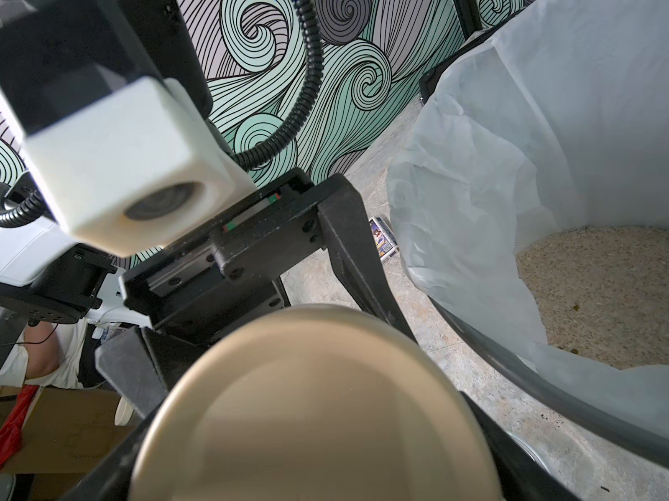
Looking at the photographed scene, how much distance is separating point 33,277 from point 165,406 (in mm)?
340

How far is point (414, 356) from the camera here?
72 mm

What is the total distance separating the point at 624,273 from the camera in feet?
1.062

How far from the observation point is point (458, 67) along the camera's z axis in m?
0.223

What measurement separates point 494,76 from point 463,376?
0.328m

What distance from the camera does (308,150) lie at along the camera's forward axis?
2.378ft

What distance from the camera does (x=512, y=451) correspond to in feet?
0.232

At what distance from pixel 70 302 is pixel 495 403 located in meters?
0.523

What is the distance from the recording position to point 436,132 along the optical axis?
0.210 m

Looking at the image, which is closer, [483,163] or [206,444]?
[206,444]

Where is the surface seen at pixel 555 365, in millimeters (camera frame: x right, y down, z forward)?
(92, 45, 126)

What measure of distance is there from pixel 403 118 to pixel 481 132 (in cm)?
52.7

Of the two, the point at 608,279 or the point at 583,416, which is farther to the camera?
the point at 608,279

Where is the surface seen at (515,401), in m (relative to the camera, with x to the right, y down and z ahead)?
(0.210, 0.164, 0.346)

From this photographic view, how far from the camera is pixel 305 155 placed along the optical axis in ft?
2.380

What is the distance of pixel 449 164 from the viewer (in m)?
0.208

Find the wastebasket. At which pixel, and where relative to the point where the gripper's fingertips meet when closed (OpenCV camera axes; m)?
(560, 399), offset (0.093, 0.005, 0.021)

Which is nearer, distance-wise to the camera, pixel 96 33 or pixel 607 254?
pixel 96 33
